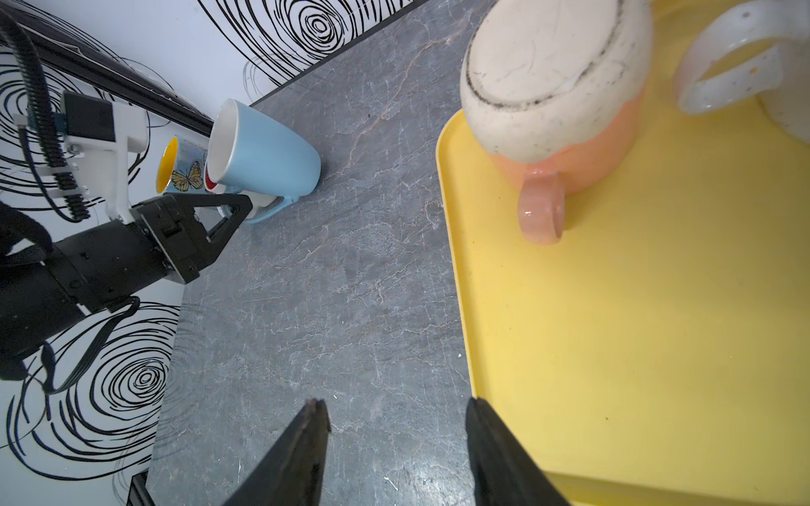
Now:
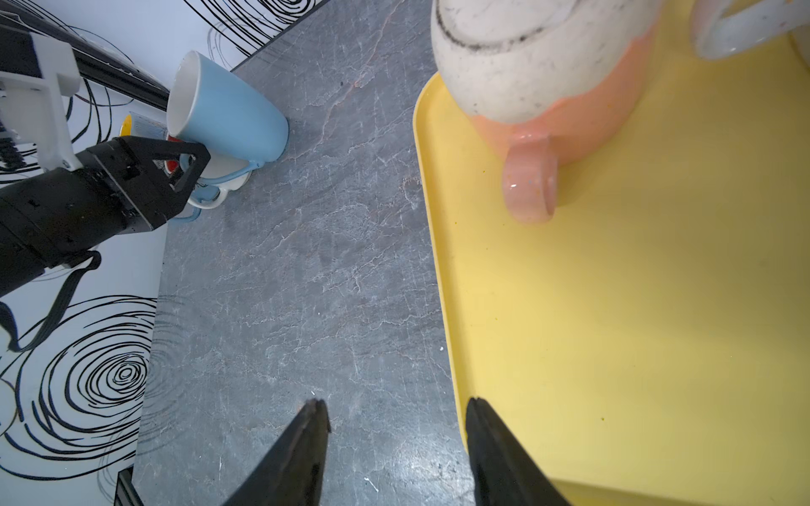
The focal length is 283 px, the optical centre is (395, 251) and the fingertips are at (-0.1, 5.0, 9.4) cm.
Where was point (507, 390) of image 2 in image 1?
[520, 393]
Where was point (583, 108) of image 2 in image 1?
[585, 152]
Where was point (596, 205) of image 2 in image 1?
[598, 228]
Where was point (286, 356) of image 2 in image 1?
[309, 361]
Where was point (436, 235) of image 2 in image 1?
[456, 253]
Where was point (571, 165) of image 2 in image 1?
[576, 195]
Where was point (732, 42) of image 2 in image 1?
[707, 101]
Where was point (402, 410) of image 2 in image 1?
[422, 412]
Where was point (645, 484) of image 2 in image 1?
[647, 477]
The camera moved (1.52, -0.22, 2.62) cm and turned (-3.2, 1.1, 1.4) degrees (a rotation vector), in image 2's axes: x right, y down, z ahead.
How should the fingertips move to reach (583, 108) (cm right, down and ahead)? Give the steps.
In image 1: (585, 152)
Lens distortion: small
Without the rotation = (585, 152) rotated by (3.2, -1.1, -1.4) degrees = (579, 131)
Shift in y = 131 - 108 = 23 px
Pixels from centre = 131 - 251 = -120 px
Depth = (focal length * move down - pixels from centre * move ahead) / shift = (283 * (-0.22) - (-120) * 2.62) / 23 = (-62.26 - (-314.4)) / 23 = 252.14 / 23 = 11.0 cm
Right of the camera ≈ 7.3 cm
Down from the camera ≈ -5.2 cm
Offset = (right, down, depth) - fingertips = (7.3, -5.2, 11.0) - (-0.1, 5.0, 9.4) = (7.4, -10.2, 1.6) cm
Between the fingers? no
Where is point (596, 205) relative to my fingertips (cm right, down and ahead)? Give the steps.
In image 1: (598, 228)
Lens distortion: small
Without the rotation = (598, 228) rotated by (3.2, -1.1, -1.4) degrees = (590, 208)
Shift in x = 590 - 596 = -6 px, too small to triangulate
Depth by eye ≈ 15.8 cm
Right of the camera ≈ 11.3 cm
Down from the camera ≈ -2.4 cm
Offset = (right, down, depth) - fingertips = (11.3, -2.4, 15.8) - (-0.1, 5.0, 9.4) = (11.4, -7.4, 6.4) cm
Between the fingers? no
